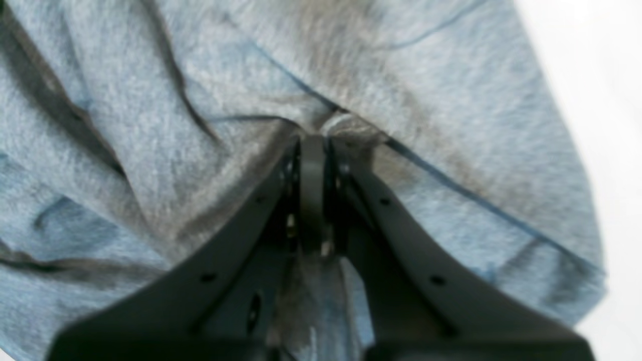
- I need the actual distance from pixel [159, 80] to pixel [351, 89], not the on-screen one.
a: 13 inches
b: 3 inches
c: 8 inches
d: 5 inches
- b: 3 inches
- What distance is there between the t-shirt at [150, 100] and pixel [251, 244]?
a: 2 inches
b: 3 inches
- b: 3 inches
- Depth reading at the t-shirt at [150, 100]?
a: 2 inches
b: 4 inches
- b: 4 inches
- Need depth of pixel [249, 66] from the camera.
a: 9 inches
b: 4 inches
c: 2 inches
- b: 4 inches
